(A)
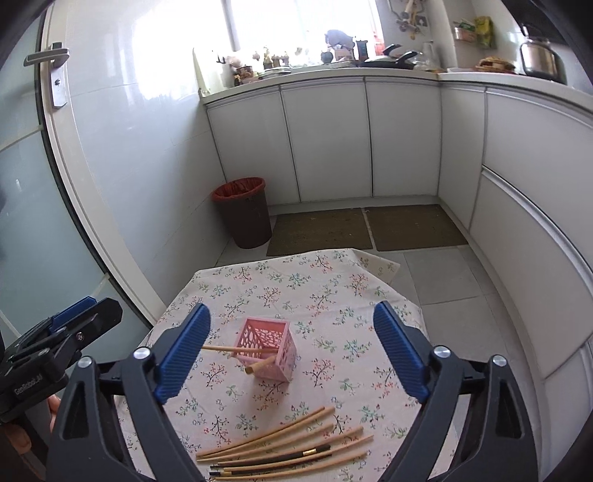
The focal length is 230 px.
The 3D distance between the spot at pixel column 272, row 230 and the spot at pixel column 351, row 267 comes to 77 centimeters.
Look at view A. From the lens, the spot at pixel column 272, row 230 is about 125 centimeters away.
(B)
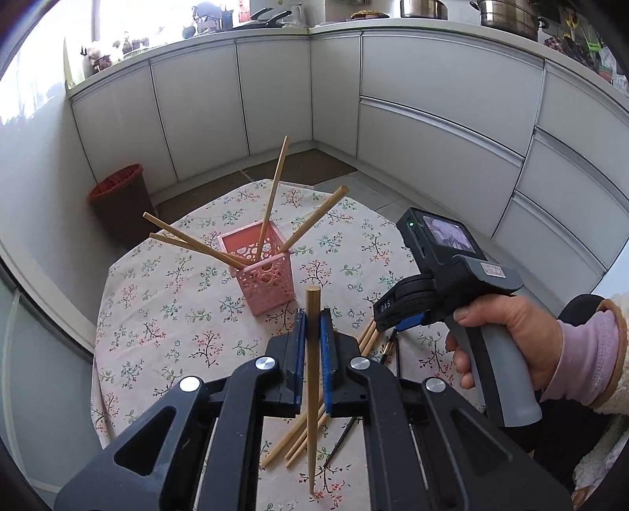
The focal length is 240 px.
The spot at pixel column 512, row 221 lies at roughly 59 centimeters from the camera.
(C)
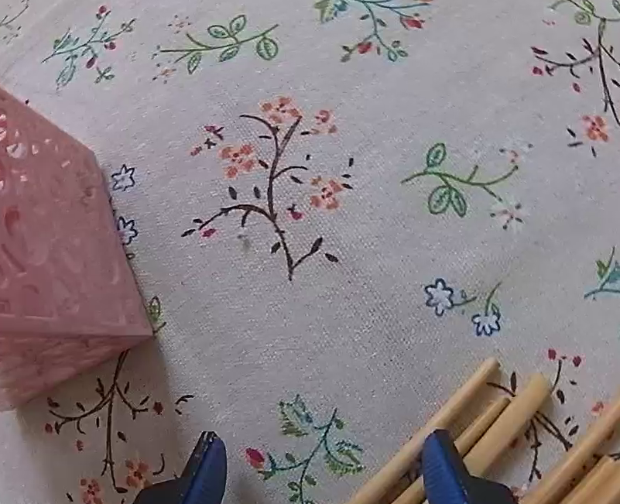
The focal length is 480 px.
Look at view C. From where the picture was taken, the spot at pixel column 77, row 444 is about 13 centimeters away.
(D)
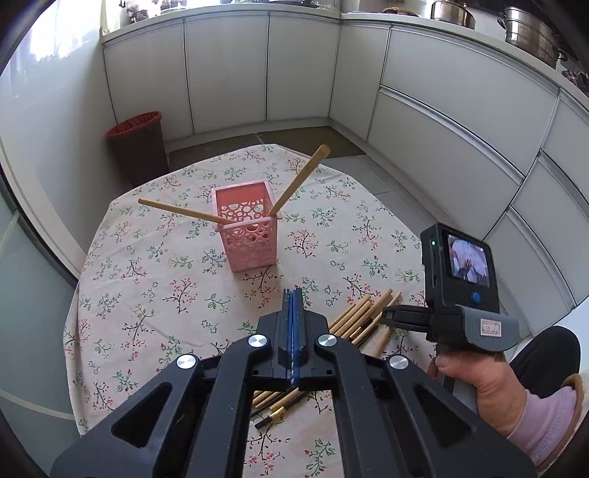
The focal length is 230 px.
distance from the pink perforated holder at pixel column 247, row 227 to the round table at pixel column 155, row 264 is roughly 19 centimeters
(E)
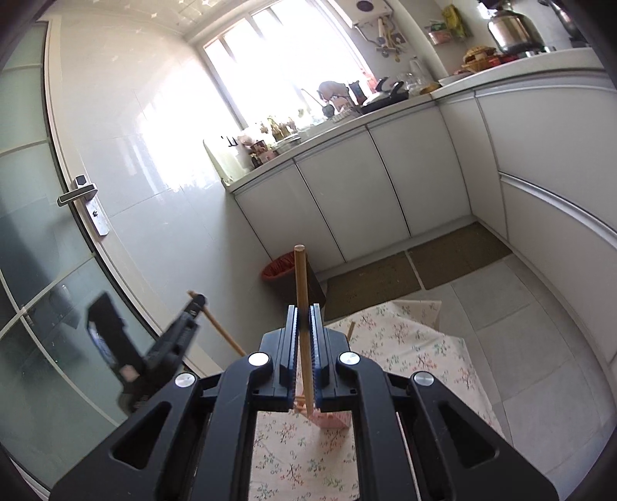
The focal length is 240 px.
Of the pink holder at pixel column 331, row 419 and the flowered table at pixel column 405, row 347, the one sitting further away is the flowered table.
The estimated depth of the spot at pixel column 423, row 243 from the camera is 125 centimeters.
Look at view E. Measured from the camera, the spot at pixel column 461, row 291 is 83 centimeters away.
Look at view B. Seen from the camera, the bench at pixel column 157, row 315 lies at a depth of 33 centimeters.
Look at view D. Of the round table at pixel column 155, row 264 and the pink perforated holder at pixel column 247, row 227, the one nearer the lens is the pink perforated holder.
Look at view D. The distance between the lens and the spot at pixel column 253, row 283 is 31 centimeters.
